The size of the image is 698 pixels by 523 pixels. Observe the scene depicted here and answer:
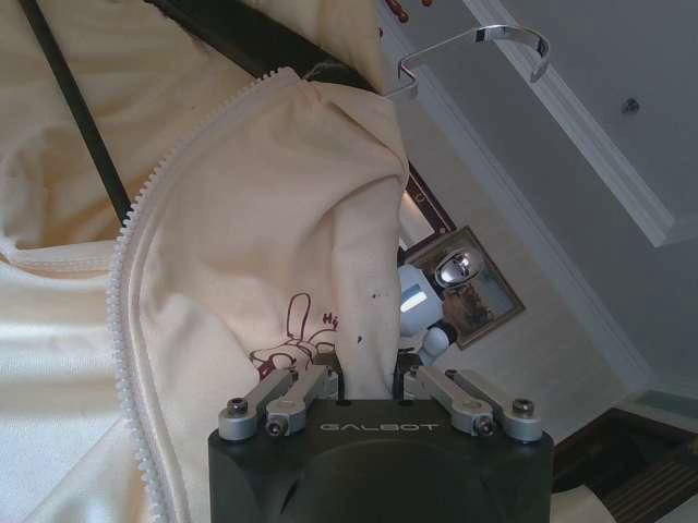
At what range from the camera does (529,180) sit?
10.558ft

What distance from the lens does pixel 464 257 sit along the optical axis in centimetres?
177.2

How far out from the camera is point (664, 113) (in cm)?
205.3

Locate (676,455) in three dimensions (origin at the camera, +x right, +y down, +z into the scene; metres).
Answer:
(1.795, 1.038, 2.293)

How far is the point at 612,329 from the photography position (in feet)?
10.821

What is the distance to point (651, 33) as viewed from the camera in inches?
74.39

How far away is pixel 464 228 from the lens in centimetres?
345.8

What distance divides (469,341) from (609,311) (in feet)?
3.570

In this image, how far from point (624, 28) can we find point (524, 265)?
181.4 cm

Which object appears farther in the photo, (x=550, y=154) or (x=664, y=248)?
(x=550, y=154)

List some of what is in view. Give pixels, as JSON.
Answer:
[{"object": "T-shirt", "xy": [315, 315]}]

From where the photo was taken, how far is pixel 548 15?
7.678ft

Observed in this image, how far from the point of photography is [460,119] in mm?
3580

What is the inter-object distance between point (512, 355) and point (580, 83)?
196.5cm

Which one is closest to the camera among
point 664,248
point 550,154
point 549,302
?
point 664,248

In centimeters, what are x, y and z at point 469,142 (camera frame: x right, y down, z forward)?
(105.0, -102.8, 358.2)

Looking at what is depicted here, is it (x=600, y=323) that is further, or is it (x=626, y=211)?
(x=600, y=323)

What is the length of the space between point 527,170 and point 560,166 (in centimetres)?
38.9
